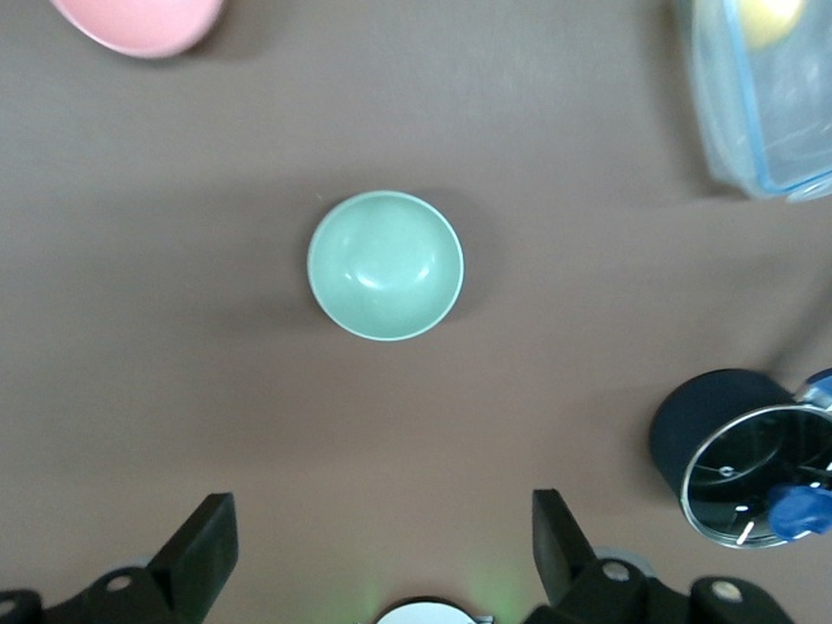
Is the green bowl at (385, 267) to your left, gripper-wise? yes
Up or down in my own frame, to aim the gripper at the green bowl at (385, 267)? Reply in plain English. Shift up.
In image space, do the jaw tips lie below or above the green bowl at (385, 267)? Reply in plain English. The jaw tips appear below the green bowl at (385, 267) in the picture.
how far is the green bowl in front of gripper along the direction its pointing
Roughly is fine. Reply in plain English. Approx. 0.33 meters.
